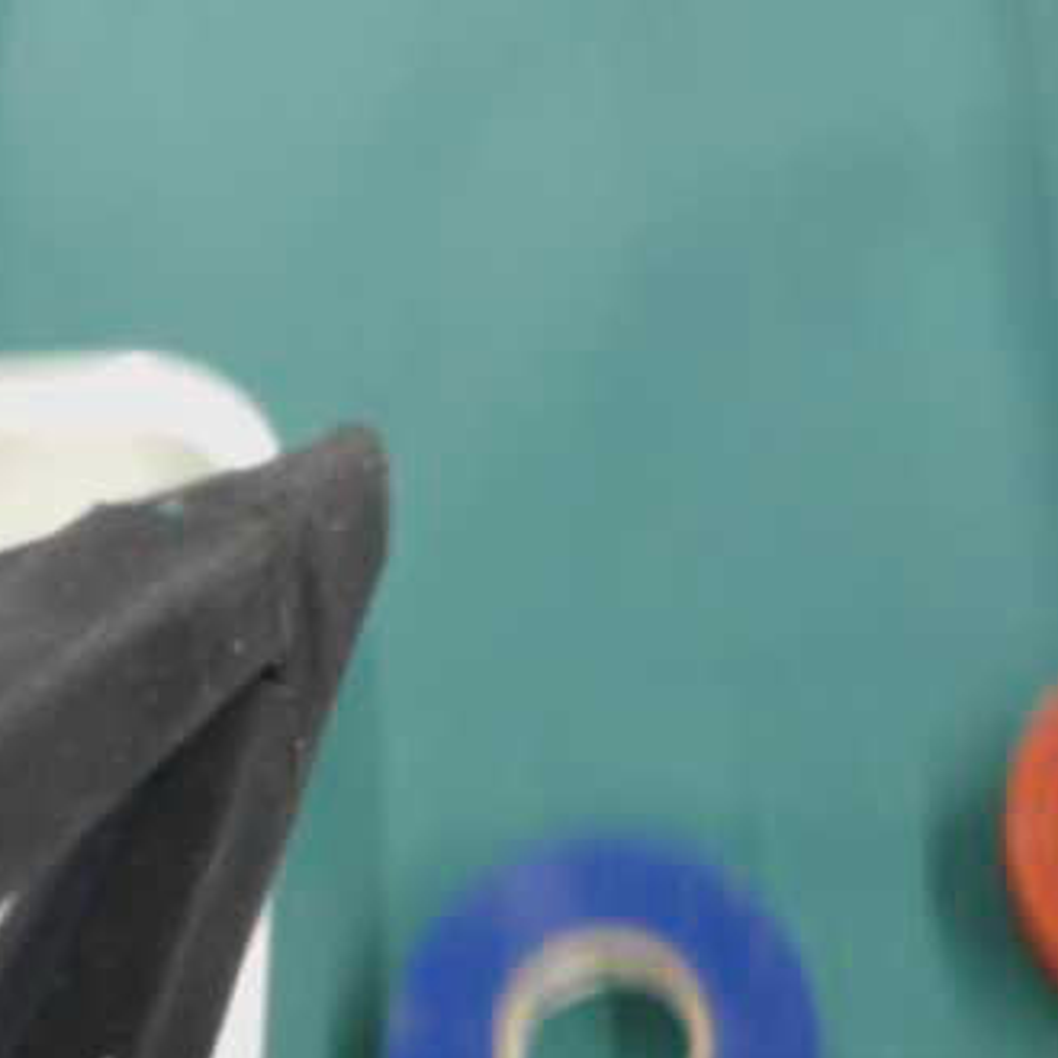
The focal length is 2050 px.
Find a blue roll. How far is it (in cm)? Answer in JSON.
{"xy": [590, 914], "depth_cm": 37.3}
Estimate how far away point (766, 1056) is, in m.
0.361
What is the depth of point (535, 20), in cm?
49.5
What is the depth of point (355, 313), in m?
0.456
